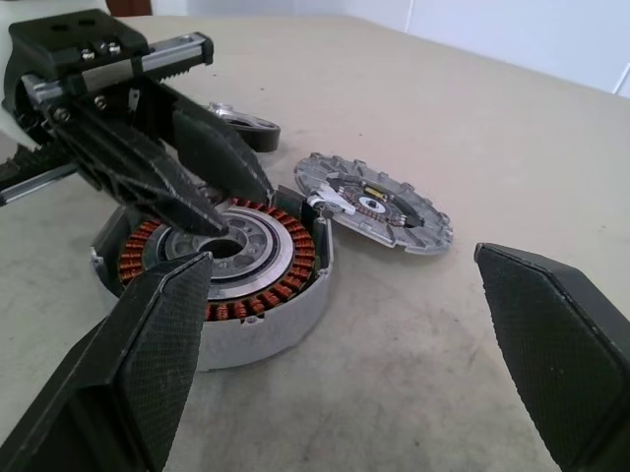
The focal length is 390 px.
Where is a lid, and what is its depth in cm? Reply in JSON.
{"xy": [384, 208], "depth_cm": 18.0}
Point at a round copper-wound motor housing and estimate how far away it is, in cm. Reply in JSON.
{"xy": [268, 295], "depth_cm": 11.8}
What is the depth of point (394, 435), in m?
0.105
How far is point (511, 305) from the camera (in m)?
0.084
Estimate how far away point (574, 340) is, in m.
0.064
